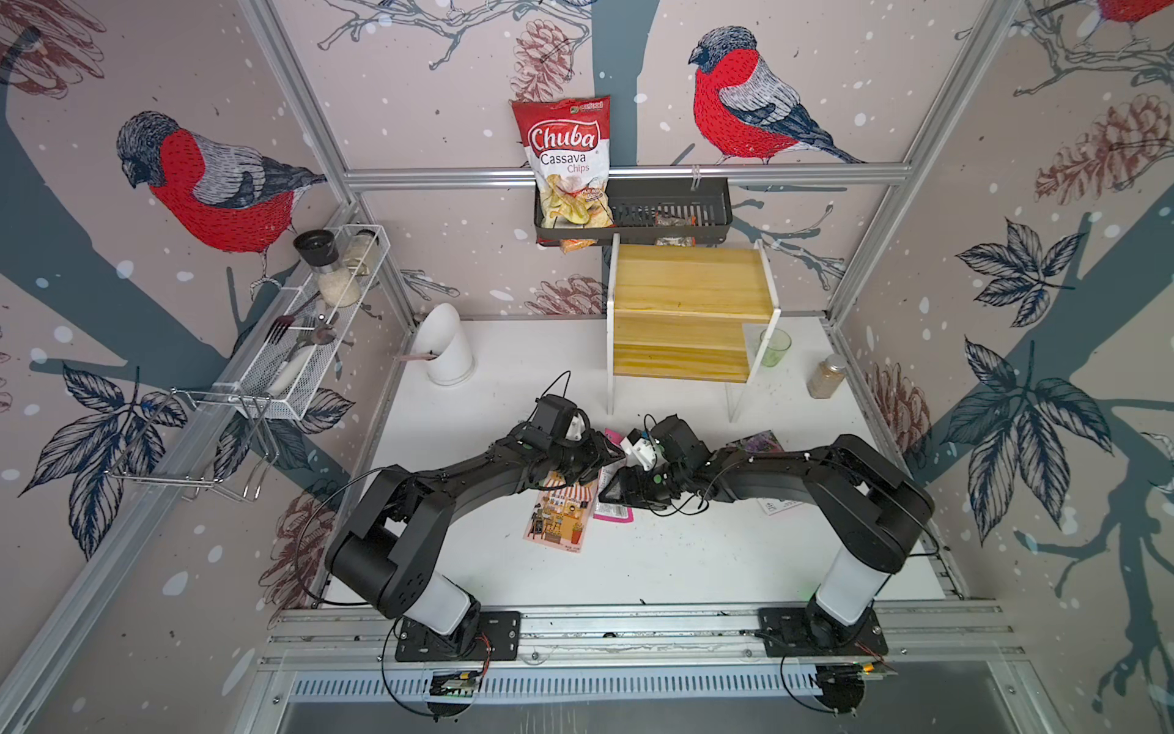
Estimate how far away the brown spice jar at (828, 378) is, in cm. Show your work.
True size ≈ 11.8 cm
Edges: (811, 395), (846, 360)
Size in pixels = sqrt((846 - 811)^2 + (395 - 360)^2) = 49 px
Focal length ≈ 440 px
Distance from the camera = focal length * true size / size in pixels = 440 * 11.8 / 49 = 106.0 cm
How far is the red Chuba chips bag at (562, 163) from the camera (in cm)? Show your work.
True size ≈ 23.6 cm
Edges: (559, 98), (566, 228)
Size in pixels = sqrt((566 - 559)^2 + (228 - 98)^2) = 130 px
Distance from the camera = focal length * true size / size in pixels = 440 * 23.6 / 130 = 79.9 cm
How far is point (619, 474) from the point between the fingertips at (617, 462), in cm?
7.0
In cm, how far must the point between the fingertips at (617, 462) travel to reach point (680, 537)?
18.7
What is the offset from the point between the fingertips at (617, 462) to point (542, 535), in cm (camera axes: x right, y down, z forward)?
-14.4, 13.7, -1.8
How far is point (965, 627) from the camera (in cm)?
76.6
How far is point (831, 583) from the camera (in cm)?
60.3
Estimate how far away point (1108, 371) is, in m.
0.644
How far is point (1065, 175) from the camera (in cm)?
64.6
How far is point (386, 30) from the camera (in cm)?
76.9
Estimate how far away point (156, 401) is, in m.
0.580
